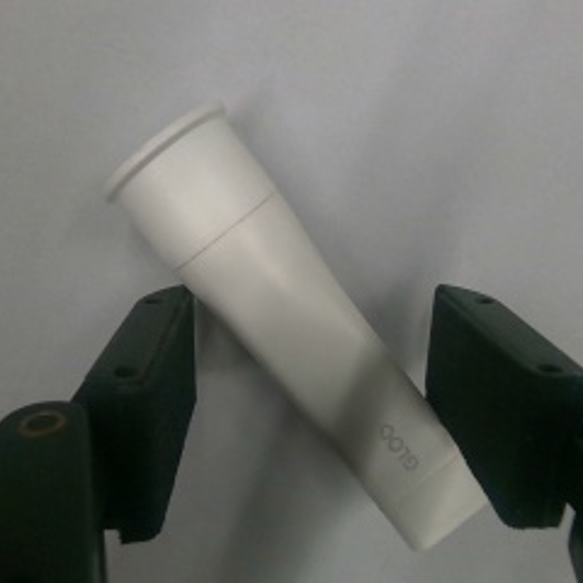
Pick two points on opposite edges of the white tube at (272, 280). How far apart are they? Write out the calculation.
Real size ≈ 7.8 cm
Opposite edges: (155, 140), (468, 515)
Size in the image = √((468 - 155)² + (515 - 140)²) = 488 px
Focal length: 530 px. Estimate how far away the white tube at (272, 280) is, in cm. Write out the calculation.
Depth = focal length · real size / size in the image = 530 · 7.8 / 488 = 8.5 cm
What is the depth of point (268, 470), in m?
0.121
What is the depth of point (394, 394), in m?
0.084
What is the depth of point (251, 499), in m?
0.122
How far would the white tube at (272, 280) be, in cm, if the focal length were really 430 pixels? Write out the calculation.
Depth = focal length · real size / size in the image = 430 · 7.8 / 488 = 6.9 cm
